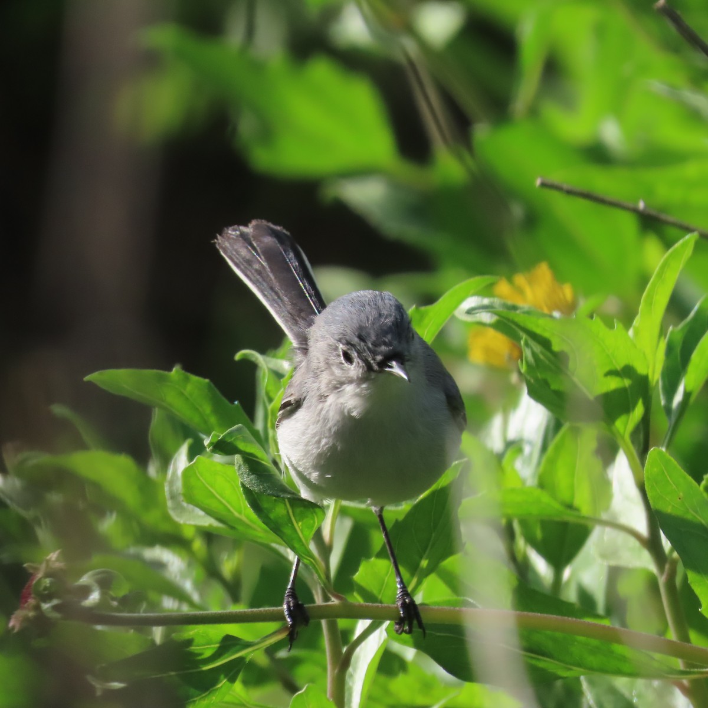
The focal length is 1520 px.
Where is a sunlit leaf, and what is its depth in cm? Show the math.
Location: (572, 362)
Edges: (470, 298), (645, 409)
Size in pixels = sqrt((645 - 470)^2 + (409 - 298)^2) = 207 px
Actual size ≈ 4.1 cm
Distance = focal length * actual size / size in pixels = 1520 * 4.1 / 207 = 30.1 cm
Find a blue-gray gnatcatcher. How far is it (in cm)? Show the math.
Location: (349, 393)
Edges: (278, 226), (422, 629)
Size in pixels = sqrt((422 - 278)^2 + (629 - 226)^2) = 428 px
Actual size ≈ 9.5 cm
Distance = focal length * actual size / size in pixels = 1520 * 9.5 / 428 = 33.7 cm
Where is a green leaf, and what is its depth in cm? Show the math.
Location: (533, 654)
Edges: (389, 634), (690, 672)
Size in pixels = sqrt((690 - 389)^2 + (672 - 634)^2) = 303 px
Actual size ≈ 5.6 cm
Distance = focal length * actual size / size in pixels = 1520 * 5.6 / 303 = 28.1 cm
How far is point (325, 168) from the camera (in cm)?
49.6
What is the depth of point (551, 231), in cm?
44.8
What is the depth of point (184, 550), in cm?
33.2
